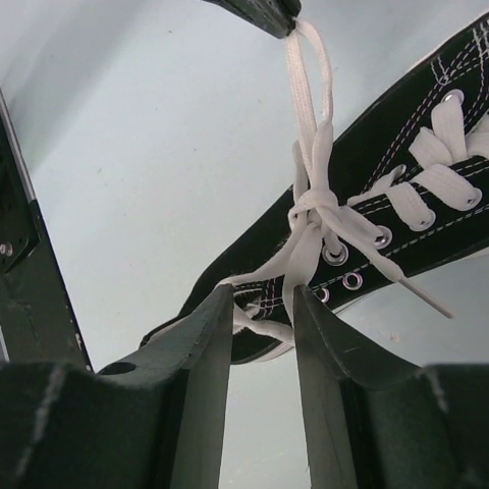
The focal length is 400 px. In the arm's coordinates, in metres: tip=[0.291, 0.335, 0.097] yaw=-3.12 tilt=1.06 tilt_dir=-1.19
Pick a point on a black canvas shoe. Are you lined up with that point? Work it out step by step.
Black canvas shoe: pixel (463, 163)
Where the gripper would land if lowered vertically: (282, 290)
Offset right in the image ≈ 0.068 m
Offset up in the image ≈ 0.043 m
Image right, in the arm's axes = (cos(yaw), sin(yaw)) = (cos(-3.12), sin(-3.12)) = (-1.000, -0.022)
Image up, in the arm's axes = (-sin(yaw), cos(yaw)) = (0.022, -1.000)
Move = offset right × image right + offset up × image up = 0.068 × (-1.000, -0.022) + 0.043 × (0.022, -1.000) = (-0.067, -0.044) m
Target = tip + move = (0.291, 0.335) + (-0.067, -0.044) = (0.224, 0.291) m
Length of the move = √((-0.067)² + (-0.044)²) = 0.080 m
Lined up (within 0.02 m)? 0.080 ≥ 0.02, so no
